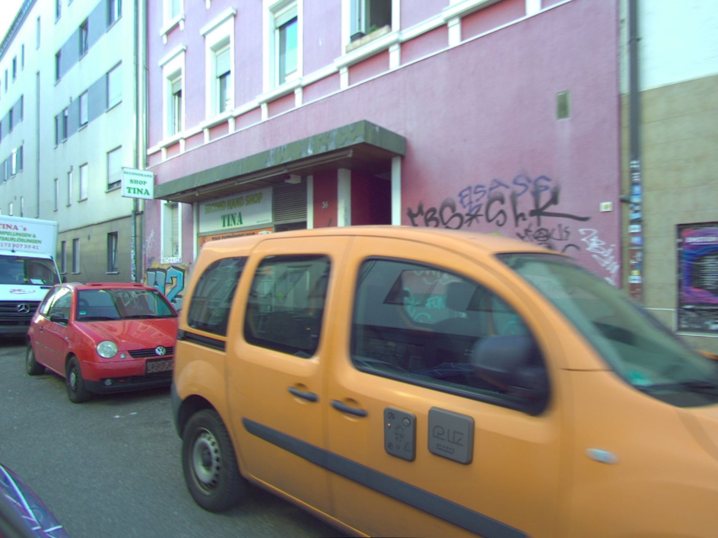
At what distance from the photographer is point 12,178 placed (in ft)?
91.0

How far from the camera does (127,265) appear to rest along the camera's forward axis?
14.8 metres

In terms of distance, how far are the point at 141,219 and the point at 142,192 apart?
4.45 ft

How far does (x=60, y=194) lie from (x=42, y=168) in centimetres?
366

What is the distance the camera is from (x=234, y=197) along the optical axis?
10393 millimetres

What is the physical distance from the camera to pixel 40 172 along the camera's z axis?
76.4 feet

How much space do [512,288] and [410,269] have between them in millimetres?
451

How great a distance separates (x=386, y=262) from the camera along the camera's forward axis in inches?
86.0

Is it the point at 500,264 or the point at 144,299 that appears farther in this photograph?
the point at 144,299

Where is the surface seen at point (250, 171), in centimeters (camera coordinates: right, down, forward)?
(-197, -174, 822)

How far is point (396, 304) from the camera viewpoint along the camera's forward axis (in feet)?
12.8

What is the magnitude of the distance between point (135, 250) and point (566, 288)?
1488 centimetres

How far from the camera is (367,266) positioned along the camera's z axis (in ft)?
7.20

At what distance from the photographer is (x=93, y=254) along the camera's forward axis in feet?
56.4

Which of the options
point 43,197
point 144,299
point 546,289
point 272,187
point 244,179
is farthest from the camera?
point 43,197

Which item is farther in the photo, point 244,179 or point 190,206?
point 190,206

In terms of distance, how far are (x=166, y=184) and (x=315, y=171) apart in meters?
4.29

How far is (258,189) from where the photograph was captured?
31.8ft

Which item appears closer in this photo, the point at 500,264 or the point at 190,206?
the point at 500,264

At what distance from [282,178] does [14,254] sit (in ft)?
24.6

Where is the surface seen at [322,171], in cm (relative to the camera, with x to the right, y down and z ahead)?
(-66, -173, 821)

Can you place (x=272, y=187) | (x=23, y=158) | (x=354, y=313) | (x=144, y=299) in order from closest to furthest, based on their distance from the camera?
(x=354, y=313) < (x=144, y=299) < (x=272, y=187) < (x=23, y=158)

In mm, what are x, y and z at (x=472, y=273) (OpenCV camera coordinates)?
(447, 18, 1751)
